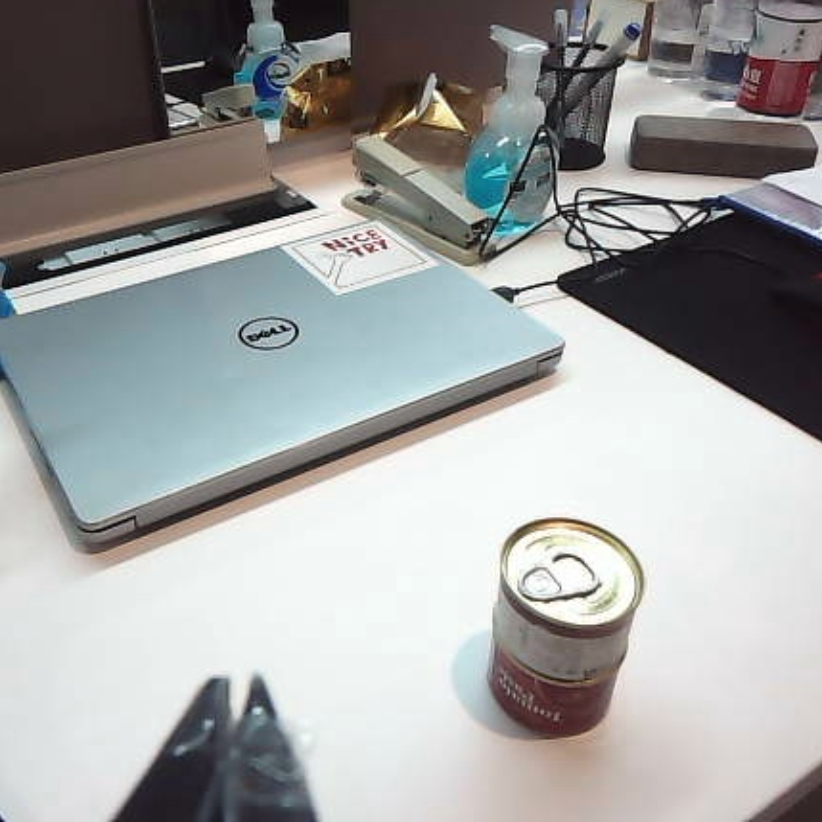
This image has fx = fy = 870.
As seen in the photo, which lies farther from the camera: the grey laptop or the tomato can at (x=570, y=577)?

the grey laptop

3 cm: is the tomato can at (x=570, y=577) wider than that?

yes

Taking depth into account, what's the distance between the tomato can at (x=570, y=577) and the grey laptop at (x=175, y=391) in cm?

approximately 26.8 cm

How long is the tomato can at (x=570, y=577) physically in cm?

approximately 8.7 cm

